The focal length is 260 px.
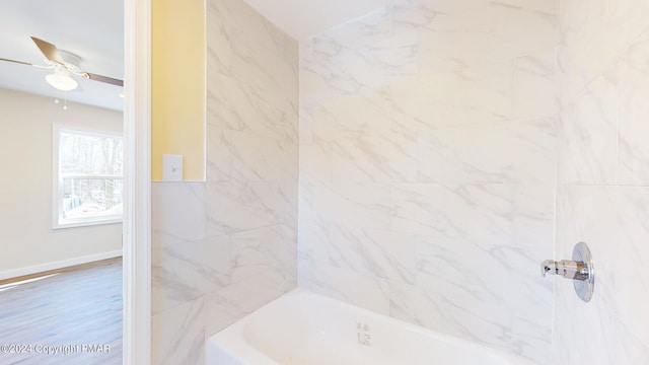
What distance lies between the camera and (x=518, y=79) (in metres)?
1.28

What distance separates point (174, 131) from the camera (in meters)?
1.28

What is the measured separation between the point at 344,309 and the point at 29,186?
4724 millimetres

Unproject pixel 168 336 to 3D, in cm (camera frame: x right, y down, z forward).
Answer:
(-76, 75, 126)

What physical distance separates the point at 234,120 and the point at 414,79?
110 centimetres

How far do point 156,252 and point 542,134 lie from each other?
1900 millimetres

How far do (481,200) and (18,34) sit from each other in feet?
12.5

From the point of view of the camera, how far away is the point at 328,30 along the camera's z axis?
1.87 m

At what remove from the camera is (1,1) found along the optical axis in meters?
1.82

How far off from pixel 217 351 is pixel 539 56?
2213 millimetres

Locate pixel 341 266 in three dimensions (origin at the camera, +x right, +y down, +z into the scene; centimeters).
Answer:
(12, 59, 182)

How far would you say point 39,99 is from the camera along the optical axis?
12.2 ft

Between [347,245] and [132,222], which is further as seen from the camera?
[347,245]

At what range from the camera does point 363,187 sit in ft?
5.69

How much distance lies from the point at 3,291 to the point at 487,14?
17.6 feet

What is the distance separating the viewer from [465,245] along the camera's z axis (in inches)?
55.2

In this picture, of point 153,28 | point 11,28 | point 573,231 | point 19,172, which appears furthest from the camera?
point 19,172

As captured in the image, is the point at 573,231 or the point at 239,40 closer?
the point at 573,231

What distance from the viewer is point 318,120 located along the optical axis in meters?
1.92

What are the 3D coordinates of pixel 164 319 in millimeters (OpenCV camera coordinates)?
(-765, 658, 1238)

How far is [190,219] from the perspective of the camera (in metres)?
1.32

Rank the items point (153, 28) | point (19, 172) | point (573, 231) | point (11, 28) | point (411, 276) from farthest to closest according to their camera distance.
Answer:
1. point (19, 172)
2. point (11, 28)
3. point (411, 276)
4. point (153, 28)
5. point (573, 231)
